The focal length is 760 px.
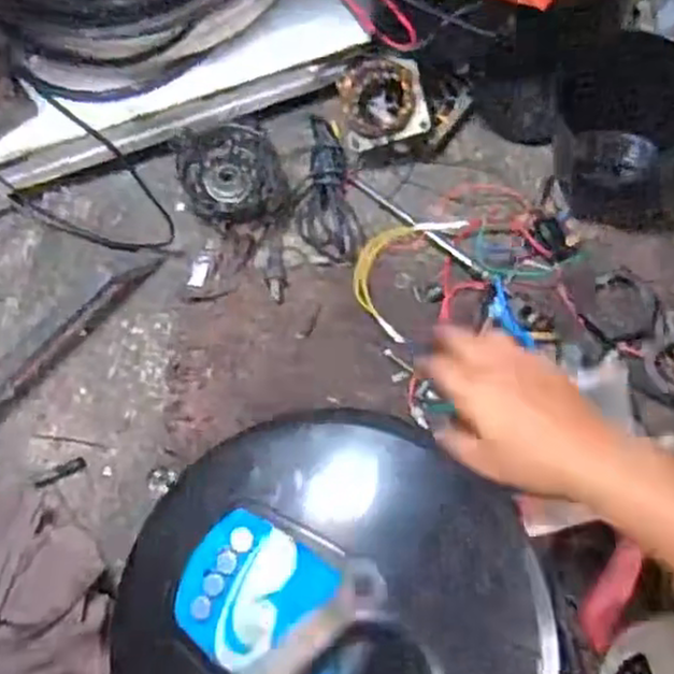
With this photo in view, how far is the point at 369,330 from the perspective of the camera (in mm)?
667

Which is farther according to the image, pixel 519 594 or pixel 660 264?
pixel 660 264

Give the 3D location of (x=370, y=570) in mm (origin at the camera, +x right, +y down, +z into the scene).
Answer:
(25, 166, 577)

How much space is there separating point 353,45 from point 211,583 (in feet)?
1.494

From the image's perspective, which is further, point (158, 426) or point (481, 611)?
point (158, 426)

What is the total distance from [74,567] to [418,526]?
0.826ft

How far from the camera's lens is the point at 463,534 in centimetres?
57.9

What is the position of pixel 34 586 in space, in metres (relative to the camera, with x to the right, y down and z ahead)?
(-0.213, 0.174, 0.581)

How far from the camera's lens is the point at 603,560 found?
1.976ft

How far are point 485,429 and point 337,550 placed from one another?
0.621 feet

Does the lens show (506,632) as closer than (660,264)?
Yes

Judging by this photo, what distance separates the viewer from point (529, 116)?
677 mm

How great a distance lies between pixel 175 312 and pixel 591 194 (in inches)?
15.39

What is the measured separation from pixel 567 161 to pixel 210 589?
466mm

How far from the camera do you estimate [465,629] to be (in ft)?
1.851

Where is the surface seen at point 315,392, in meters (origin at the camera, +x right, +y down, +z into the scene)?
(-0.017, 0.045, 0.653)

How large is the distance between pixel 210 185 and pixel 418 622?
38.2 centimetres

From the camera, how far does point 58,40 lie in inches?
23.61

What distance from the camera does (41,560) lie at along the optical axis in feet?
1.924

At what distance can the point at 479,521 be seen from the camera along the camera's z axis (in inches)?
22.97

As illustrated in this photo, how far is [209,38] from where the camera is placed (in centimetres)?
62.4
